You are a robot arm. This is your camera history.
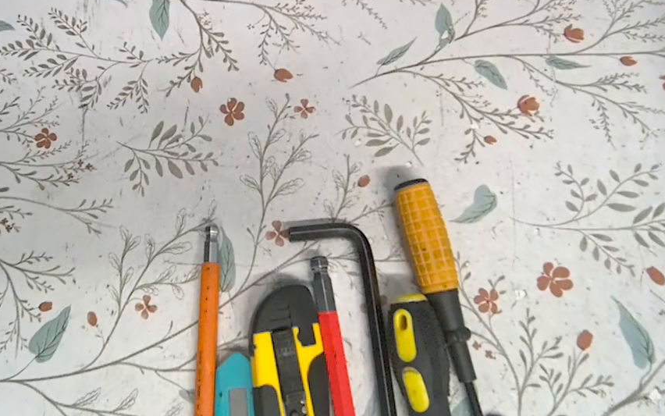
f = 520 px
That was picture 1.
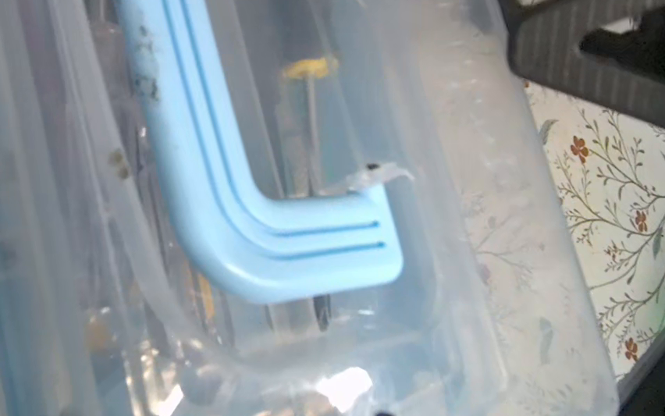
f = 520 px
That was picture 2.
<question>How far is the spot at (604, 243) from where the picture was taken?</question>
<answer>423 millimetres</answer>
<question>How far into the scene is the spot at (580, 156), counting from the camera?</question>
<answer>425 millimetres</answer>
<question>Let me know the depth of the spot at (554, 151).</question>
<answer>405 millimetres</answer>
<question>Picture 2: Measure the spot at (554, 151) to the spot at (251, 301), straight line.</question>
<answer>349 millimetres</answer>
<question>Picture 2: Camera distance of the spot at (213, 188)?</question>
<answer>94 millimetres</answer>
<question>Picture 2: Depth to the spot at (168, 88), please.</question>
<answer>90 millimetres</answer>
